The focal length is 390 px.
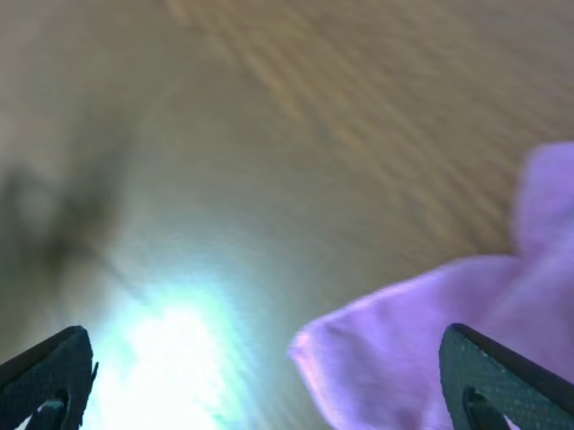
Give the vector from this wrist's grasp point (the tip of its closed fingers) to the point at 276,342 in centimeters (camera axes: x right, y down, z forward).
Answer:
(-0.1, 5.2, 17.0)

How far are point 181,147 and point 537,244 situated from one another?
261 millimetres

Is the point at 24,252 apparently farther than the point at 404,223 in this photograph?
Yes

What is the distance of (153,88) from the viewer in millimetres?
337

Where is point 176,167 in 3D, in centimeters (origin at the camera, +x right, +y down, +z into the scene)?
(-9.1, -3.9, 31.3)

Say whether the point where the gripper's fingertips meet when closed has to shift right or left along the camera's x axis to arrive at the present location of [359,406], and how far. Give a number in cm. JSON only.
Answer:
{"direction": "right", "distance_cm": 5.1}

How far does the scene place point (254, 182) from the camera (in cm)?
29.5

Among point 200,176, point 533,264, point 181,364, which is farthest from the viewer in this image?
point 200,176

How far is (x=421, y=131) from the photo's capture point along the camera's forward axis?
0.909 ft

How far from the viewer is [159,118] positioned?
0.33 metres

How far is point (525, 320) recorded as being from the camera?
23.8 cm

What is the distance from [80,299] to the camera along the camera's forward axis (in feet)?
1.00

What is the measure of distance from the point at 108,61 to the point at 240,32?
0.437 ft

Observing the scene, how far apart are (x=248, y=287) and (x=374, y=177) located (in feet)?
0.39

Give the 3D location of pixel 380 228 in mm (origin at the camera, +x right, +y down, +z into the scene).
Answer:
(63, 9, 268)

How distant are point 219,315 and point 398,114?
0.19 metres

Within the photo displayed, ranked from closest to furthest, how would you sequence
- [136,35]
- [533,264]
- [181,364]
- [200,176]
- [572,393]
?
[572,393]
[533,264]
[181,364]
[200,176]
[136,35]

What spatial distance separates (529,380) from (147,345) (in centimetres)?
26.8

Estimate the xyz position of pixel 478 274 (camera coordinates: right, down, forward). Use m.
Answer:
(0.119, 0.037, 0.249)

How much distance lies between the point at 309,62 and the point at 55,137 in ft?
0.80

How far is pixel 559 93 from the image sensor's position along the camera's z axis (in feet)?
0.86

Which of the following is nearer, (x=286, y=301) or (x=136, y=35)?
(x=286, y=301)

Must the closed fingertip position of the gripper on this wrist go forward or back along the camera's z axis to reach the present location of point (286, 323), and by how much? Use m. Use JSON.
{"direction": "forward", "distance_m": 0.171}

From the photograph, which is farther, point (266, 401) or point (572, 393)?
point (266, 401)

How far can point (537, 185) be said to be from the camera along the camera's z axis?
0.25m

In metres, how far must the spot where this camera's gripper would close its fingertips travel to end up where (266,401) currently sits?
0.18

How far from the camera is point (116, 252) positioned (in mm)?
307
